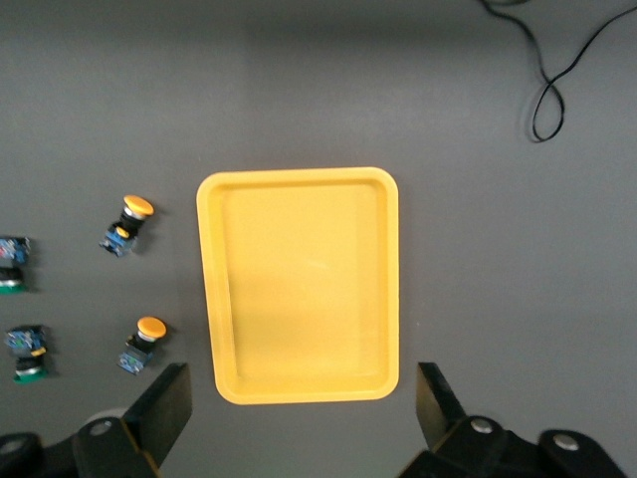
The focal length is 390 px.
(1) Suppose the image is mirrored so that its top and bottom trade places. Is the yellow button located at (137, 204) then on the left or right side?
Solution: Left.
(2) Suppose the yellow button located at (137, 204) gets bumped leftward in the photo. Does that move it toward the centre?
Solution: No.
